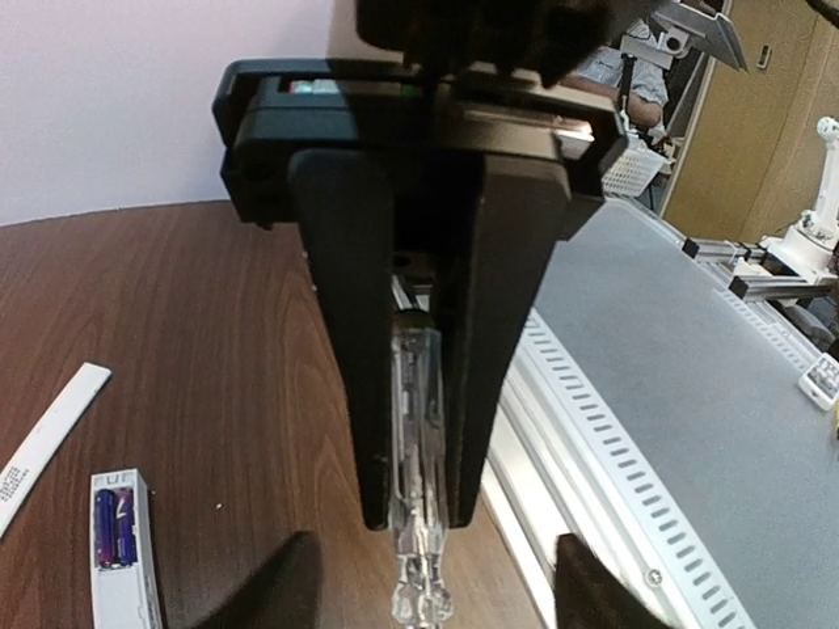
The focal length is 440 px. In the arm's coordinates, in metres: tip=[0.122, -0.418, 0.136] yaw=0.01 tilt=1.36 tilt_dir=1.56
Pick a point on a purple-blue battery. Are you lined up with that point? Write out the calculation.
Purple-blue battery: at (106, 498)
Where the gripper would land if lowered straight down: (435, 556)
Error right in the picture ≈ -0.162 m
Error up in the picture ≈ 0.044 m
Picture right, in the arm's axes = (cos(yaw), sin(yaw)) = (cos(0.01), sin(0.01)) = (1.000, 0.010)
Picture up, in the arm's axes = (-sin(yaw), cos(yaw)) = (-0.010, 1.000)
Move = error right * picture right + error up * picture up = -0.162 * (1.000, 0.010) + 0.044 * (-0.010, 1.000) = (-0.162, 0.042) m
Goal = tip + move = (0.122, -0.418) + (-0.162, 0.042) = (-0.040, -0.376) m
Length of the move = sqrt((-0.162)^2 + 0.042^2) = 0.167 m
Lined up (within 0.02 m)? 0.167 >= 0.02, so no
